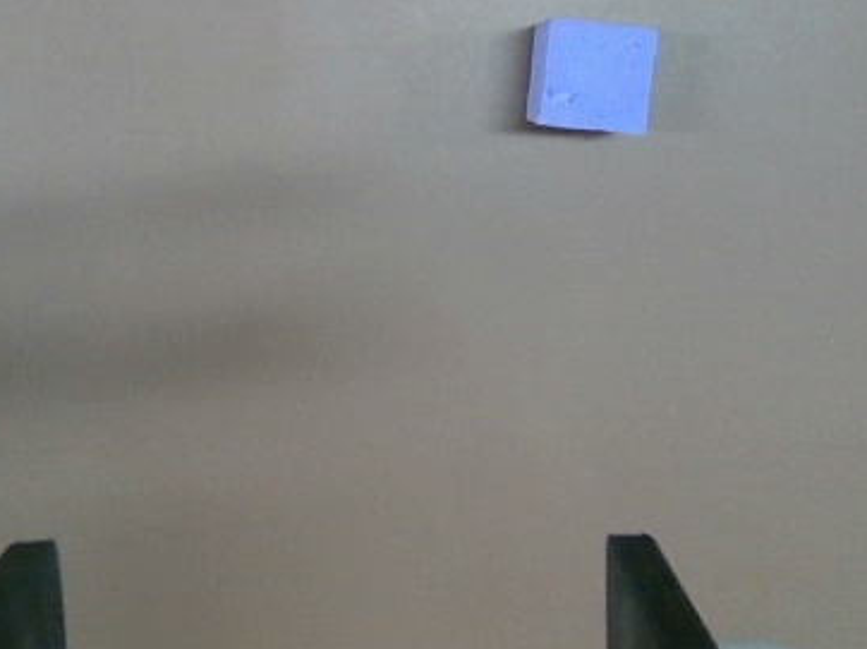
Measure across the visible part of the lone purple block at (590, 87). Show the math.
True size ≈ 6.1 cm
Opposite edges: (586, 134), (597, 21)
Size in the image = √((597 − 586)² + (134 − 21)²) = 114 px
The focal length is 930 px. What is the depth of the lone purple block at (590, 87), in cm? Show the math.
Depth = focal length × true size / size in the image = 930 × 6.1 / 114 = 49.8 cm
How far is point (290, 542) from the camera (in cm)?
61.6
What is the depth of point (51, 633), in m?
0.156
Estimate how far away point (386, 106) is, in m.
0.574
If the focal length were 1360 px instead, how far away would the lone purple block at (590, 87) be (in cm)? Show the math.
Depth = focal length × true size / size in the image = 1360 × 6.1 / 114 = 72.8 cm
